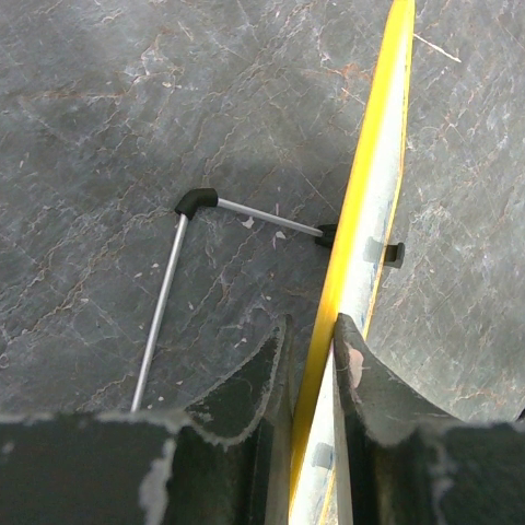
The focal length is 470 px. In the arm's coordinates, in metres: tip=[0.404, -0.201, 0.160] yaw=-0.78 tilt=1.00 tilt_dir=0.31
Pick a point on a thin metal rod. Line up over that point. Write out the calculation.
Thin metal rod: pixel (184, 221)
Going straight down, the gripper lands at: (163, 288)
Gap right in the picture ≈ 0.013 m
Gap up in the picture ≈ 0.038 m
Picture right, in the arm's axes = (cos(yaw), sin(yaw)) = (cos(-0.78), sin(-0.78)) = (0.711, -0.703)
Picture up, in the arm's axes = (-sin(yaw), cos(yaw)) = (0.703, 0.711)
Move = gap right * picture right + gap up * picture up = 0.013 * (0.711, -0.703) + 0.038 * (0.703, 0.711) = (0.036, 0.018) m
New position = tip + move = (0.404, -0.201) + (0.036, 0.018) = (0.440, -0.183) m
Distance to move = sqrt(0.036^2 + 0.018^2) = 0.040 m
Lined up before the move (within 0.02 m)? 0.040 >= 0.02, so no
